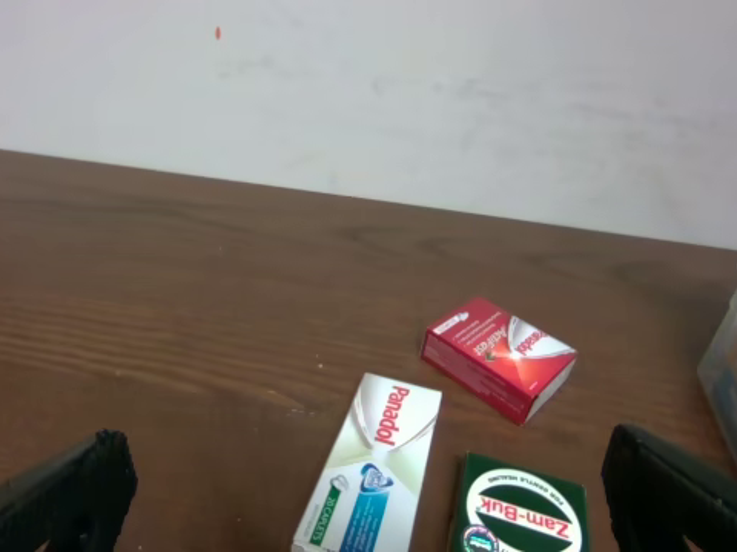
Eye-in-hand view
If the small dark green cardboard box @ (518, 505) were pushed to the left in the image, would it end up nearer the photo's centre?
[A] no
[B] yes

B

Were the small dark green cardboard box @ (518, 505) exchanged with an item placed at the very middle of the picture, in which direction, left or right, would the small dark green cardboard box @ (518, 505) be carried?
[A] right
[B] left

B

If you covered the half of the photo that doesn't show the red Panadol box @ (508, 361), which half would stay visible, right or left?
[A] left
[B] right

B

